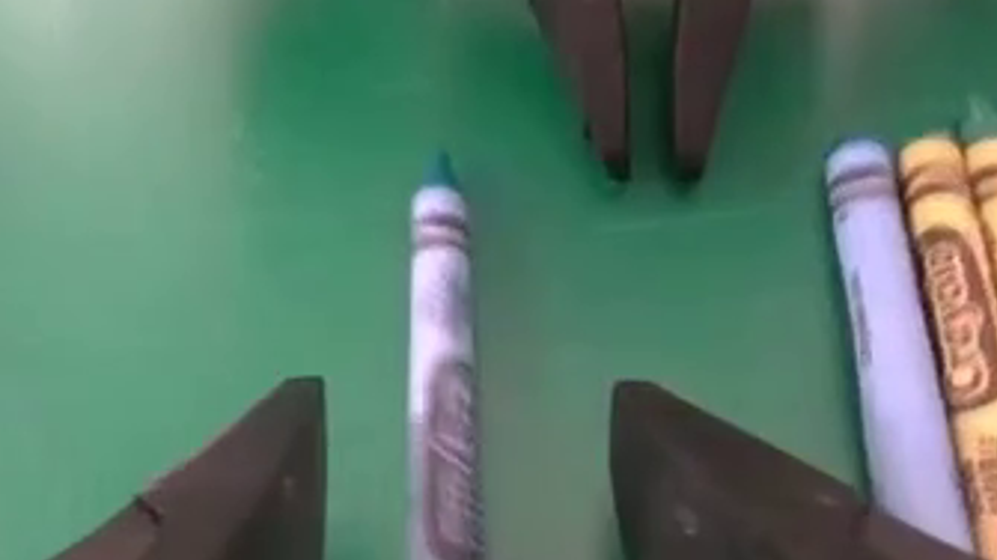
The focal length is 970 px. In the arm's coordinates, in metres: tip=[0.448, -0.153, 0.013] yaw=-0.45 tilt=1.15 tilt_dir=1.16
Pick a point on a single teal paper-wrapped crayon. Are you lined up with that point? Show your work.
Single teal paper-wrapped crayon: at (438, 490)
Where the gripper would land, going straight down: (474, 458)
Offset right in the image ≈ -0.005 m
Offset up in the image ≈ -0.004 m
Image right, in the arm's axes = (cos(yaw), sin(yaw)) = (cos(-0.45), sin(-0.45)) = (0.900, -0.435)
Image up, in the arm's axes = (-sin(yaw), cos(yaw)) = (0.435, 0.900)
Move = offset right · image right + offset up · image up = -0.005 · (0.900, -0.435) + (-0.004) · (0.435, 0.900) = (-0.006, -0.001) m
New position = tip + move = (0.448, -0.153) + (-0.006, -0.001) = (0.442, -0.154) m
Length of the move = √((-0.006)² + (-0.001)²) = 0.006 m
Lined up (within 0.02 m)? 0.006 < 0.02, so yes
